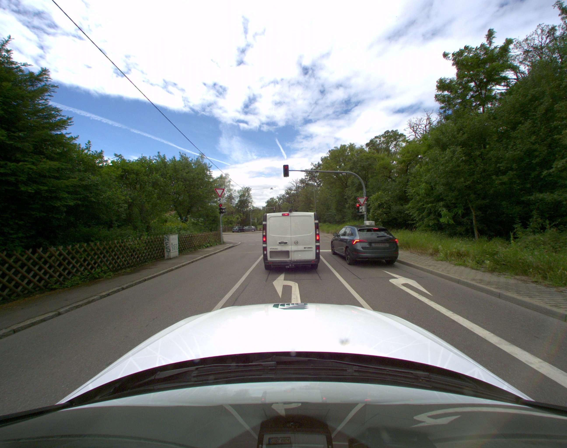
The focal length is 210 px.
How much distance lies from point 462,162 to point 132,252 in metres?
17.0

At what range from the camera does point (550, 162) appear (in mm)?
9520

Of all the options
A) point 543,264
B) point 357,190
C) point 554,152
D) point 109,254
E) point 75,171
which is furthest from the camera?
point 357,190

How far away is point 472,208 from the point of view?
12.3m

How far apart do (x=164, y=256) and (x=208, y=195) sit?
8.97m

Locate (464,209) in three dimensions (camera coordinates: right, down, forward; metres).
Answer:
(11.10, -0.79, 13.29)

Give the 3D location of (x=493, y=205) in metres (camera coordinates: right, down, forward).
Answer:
(12.41, -1.05, 12.79)

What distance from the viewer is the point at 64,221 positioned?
5781 mm

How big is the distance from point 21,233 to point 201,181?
45.4ft

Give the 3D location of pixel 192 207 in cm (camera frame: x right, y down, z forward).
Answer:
(-801, -130, 1797)

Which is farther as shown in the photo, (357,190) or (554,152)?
(357,190)

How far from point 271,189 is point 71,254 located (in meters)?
28.7

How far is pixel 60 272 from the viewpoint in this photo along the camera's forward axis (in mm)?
5543

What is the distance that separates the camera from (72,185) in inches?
193

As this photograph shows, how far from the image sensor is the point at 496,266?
19.2 ft

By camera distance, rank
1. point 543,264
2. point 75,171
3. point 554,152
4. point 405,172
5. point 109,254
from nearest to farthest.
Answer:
1. point 543,264
2. point 75,171
3. point 109,254
4. point 554,152
5. point 405,172

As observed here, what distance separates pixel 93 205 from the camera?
241 inches

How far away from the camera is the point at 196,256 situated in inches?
418

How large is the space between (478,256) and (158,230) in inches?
541

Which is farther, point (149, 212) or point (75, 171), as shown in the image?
point (149, 212)

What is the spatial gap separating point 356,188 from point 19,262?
85.0 ft

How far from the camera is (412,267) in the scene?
7.19 metres

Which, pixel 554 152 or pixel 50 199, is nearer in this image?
pixel 50 199
